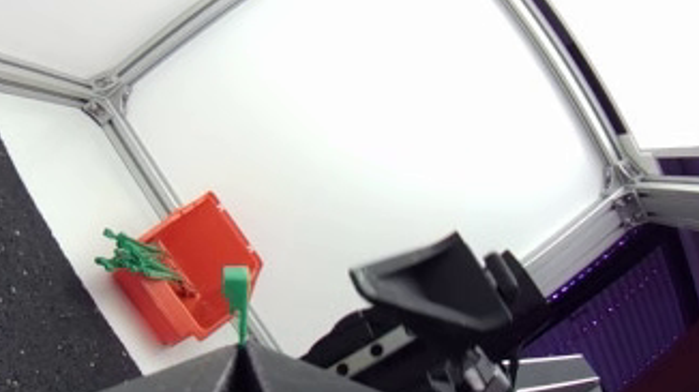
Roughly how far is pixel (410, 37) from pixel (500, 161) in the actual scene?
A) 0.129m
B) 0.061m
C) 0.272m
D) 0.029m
C) 0.272m
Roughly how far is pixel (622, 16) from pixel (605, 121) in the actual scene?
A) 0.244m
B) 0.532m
A) 0.244m
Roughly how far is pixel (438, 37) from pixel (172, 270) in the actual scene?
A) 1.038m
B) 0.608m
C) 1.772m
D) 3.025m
B) 0.608m
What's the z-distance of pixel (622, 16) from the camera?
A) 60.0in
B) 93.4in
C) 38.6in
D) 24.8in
D) 24.8in
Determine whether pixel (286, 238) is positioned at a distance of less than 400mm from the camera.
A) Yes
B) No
B) No
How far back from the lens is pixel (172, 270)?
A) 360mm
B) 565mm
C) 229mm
B) 565mm
